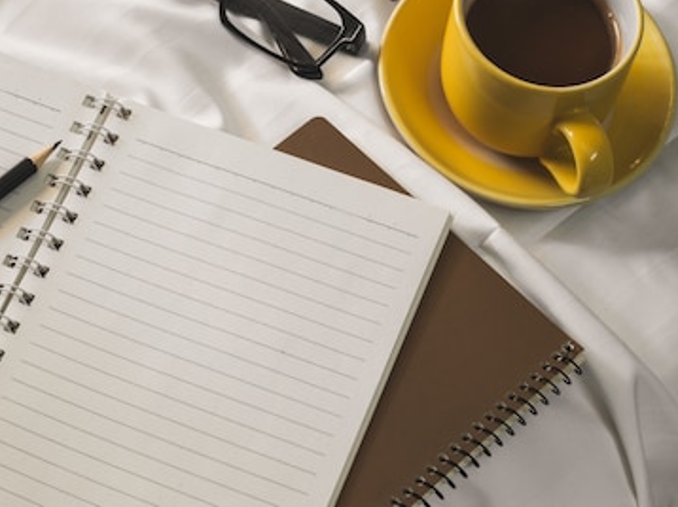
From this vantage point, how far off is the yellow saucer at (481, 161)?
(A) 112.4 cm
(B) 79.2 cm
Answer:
(B) 79.2 cm
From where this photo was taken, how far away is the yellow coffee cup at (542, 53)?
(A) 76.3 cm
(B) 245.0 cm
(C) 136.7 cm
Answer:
(A) 76.3 cm
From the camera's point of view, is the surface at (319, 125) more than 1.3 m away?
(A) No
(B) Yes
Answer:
(A) No
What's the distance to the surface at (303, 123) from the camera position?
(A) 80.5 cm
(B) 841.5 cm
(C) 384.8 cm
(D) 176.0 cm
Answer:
(A) 80.5 cm
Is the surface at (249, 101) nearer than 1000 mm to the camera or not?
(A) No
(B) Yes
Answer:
(B) Yes
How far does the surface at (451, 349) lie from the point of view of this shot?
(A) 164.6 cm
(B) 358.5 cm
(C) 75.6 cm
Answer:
(C) 75.6 cm
